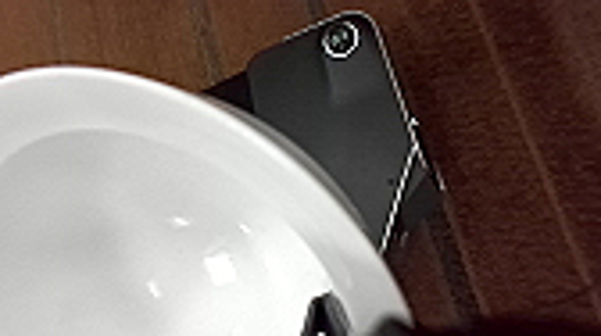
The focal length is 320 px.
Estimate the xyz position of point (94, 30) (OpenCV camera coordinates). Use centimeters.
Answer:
(-72.8, -49.0, 114.6)

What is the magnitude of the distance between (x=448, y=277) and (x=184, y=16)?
3.321ft

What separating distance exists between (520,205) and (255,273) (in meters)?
0.663

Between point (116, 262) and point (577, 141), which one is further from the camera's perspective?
point (577, 141)

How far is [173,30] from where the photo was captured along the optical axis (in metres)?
1.002

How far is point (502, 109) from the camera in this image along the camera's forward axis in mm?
656

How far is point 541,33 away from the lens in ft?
2.098

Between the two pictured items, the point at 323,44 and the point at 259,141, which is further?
the point at 323,44

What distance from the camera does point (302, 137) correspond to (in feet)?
1.611

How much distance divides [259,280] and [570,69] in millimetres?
753

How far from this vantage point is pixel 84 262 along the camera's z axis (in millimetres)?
153

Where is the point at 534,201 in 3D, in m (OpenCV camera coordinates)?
(0.459, 0.067, 0.630)

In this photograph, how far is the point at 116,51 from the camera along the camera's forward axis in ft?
3.593

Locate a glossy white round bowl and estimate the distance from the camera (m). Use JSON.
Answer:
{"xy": [152, 223], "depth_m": 0.156}

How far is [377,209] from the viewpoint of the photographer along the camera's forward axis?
1.389 feet

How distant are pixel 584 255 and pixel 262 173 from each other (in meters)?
0.740

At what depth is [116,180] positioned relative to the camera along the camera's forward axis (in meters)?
0.151

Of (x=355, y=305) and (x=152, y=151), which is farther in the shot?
(x=152, y=151)
